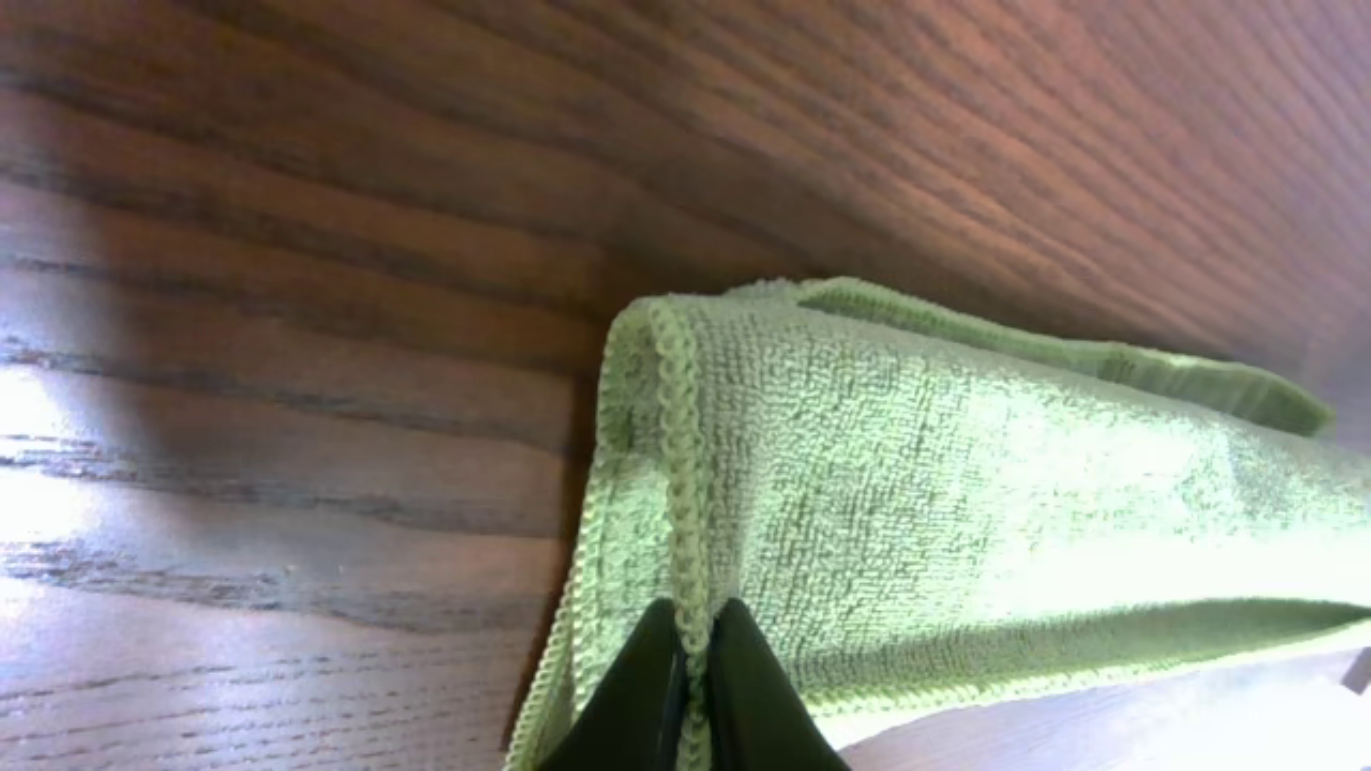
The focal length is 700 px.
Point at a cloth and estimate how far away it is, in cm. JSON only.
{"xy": [1007, 512], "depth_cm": 14.0}
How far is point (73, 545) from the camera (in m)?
0.085
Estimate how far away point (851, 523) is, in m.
0.119
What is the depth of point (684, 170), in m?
0.108
